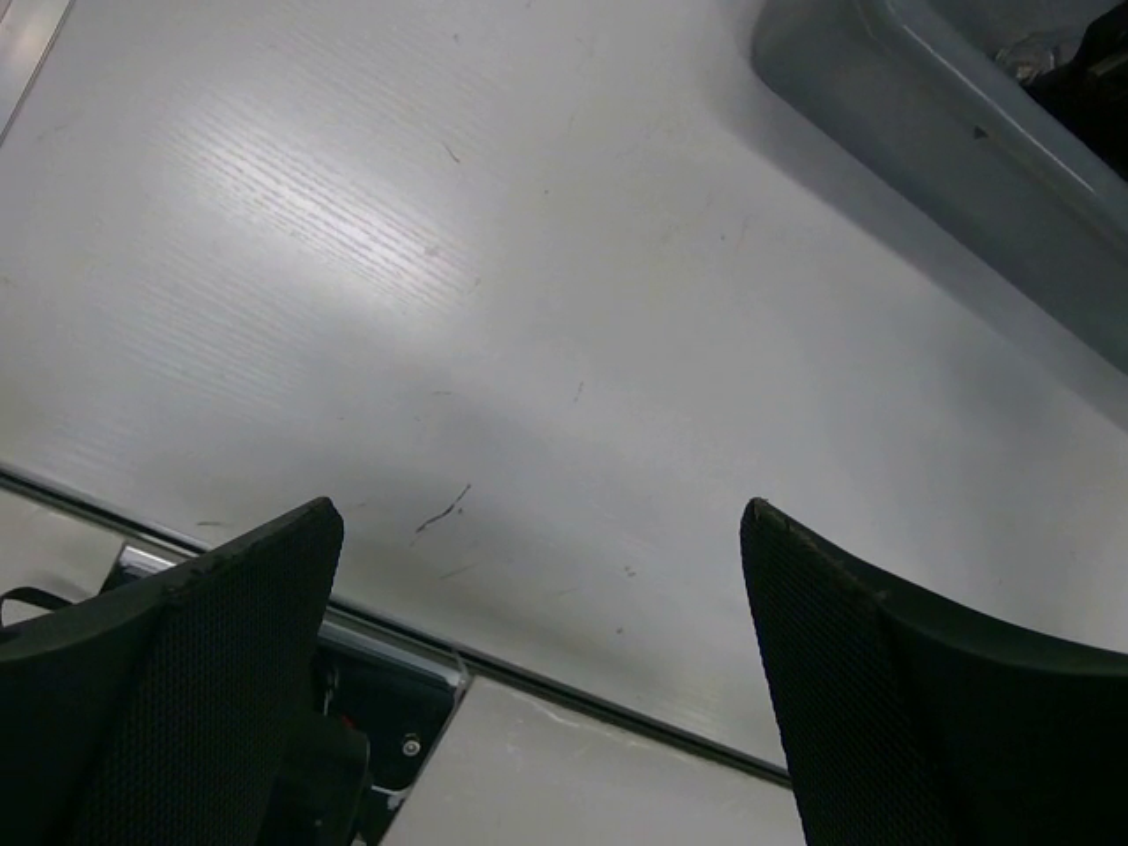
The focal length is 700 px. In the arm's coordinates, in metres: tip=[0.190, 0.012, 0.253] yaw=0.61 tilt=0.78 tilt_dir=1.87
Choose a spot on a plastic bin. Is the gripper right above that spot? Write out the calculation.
Plastic bin: pixel (899, 80)
Where the gripper would land: (427, 396)
Offset right in the picture ≈ 0.210 m
Offset up in the picture ≈ 0.154 m
Picture right, in the arm's axes = (cos(yaw), sin(yaw)) = (cos(0.61), sin(0.61)) = (0.820, 0.573)
Picture up, in the arm's axes = (-sin(yaw), cos(yaw)) = (-0.573, 0.820)
Move = offset right × picture right + offset up × picture up = 0.210 × (0.820, 0.573) + 0.154 × (-0.573, 0.820) = (0.084, 0.247) m
Target = tip + move = (0.190, 0.012) + (0.084, 0.247) = (0.274, 0.259) m
Length of the move = √(0.084² + 0.247²) = 0.261 m
Lined up (within 0.02 m)? 0.261 ≥ 0.02, so no
